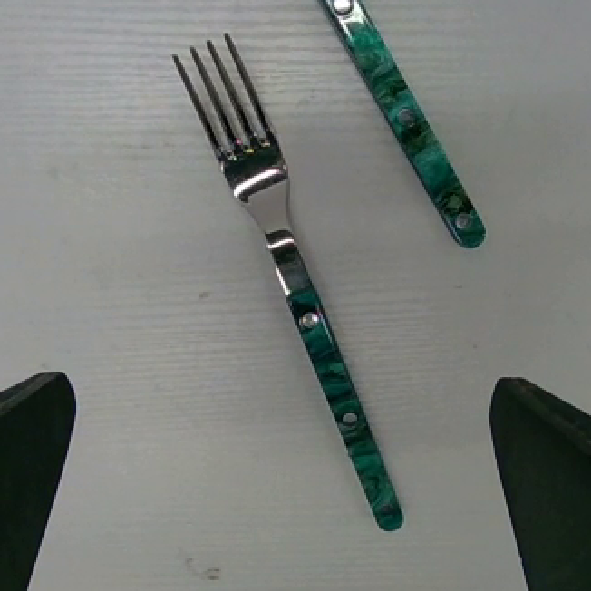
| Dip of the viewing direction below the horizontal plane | 76° |
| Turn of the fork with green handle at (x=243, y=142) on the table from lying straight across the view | 67° |
